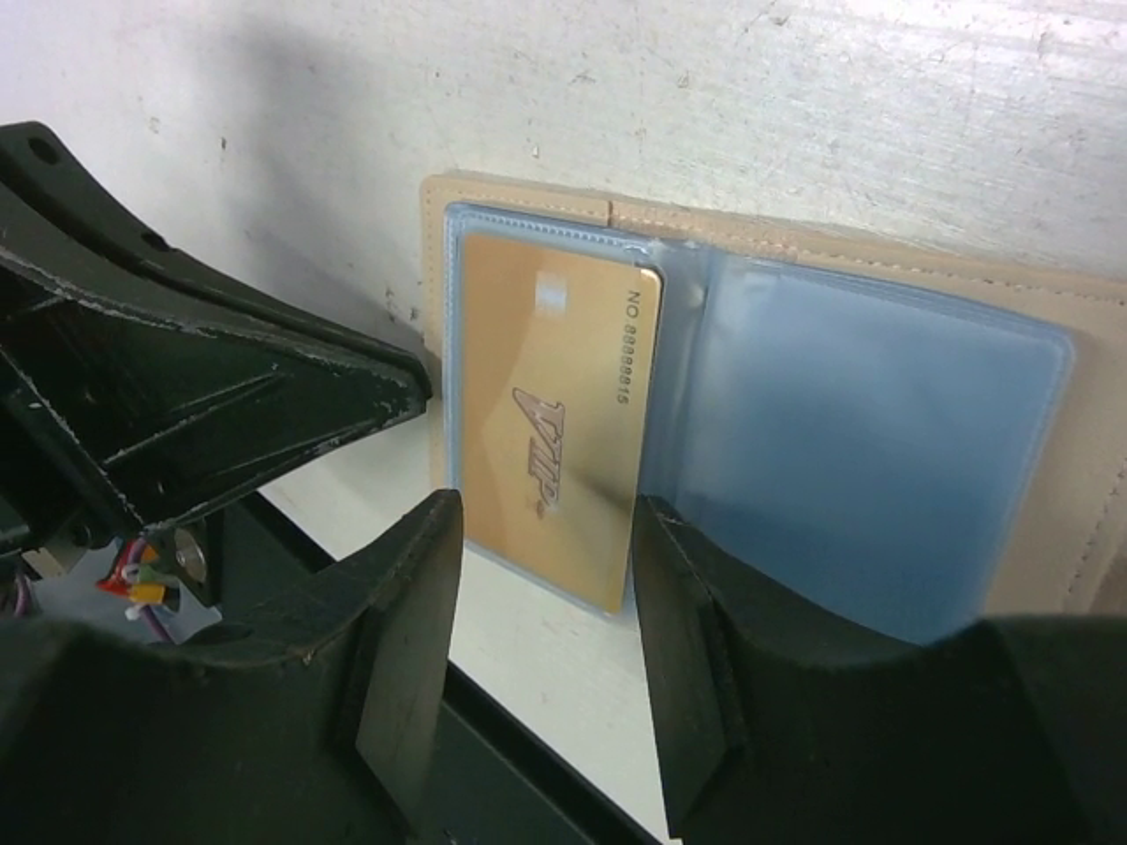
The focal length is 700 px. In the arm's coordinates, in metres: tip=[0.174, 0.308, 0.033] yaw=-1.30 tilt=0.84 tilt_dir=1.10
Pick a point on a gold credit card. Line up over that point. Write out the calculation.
Gold credit card: pixel (560, 423)
Where the gripper would land: (595, 481)
Gap right in the picture ≈ -0.009 m
Gap up in the picture ≈ 0.012 m
Picture right, in the arm's axes = (cos(yaw), sin(yaw)) = (cos(-1.30), sin(-1.30)) = (0.267, -0.964)
Picture up, in the arm's axes = (-sin(yaw), cos(yaw)) = (0.964, 0.267)
Move = gap right × picture right + gap up × picture up = -0.009 × (0.267, -0.964) + 0.012 × (0.964, 0.267) = (0.009, 0.012) m
New position = tip + move = (0.174, 0.308) + (0.009, 0.012) = (0.183, 0.320) m
Length of the move = √(0.009² + 0.012²) = 0.015 m
Lined up before the move (within 0.02 m)? 0.015 < 0.02, so yes
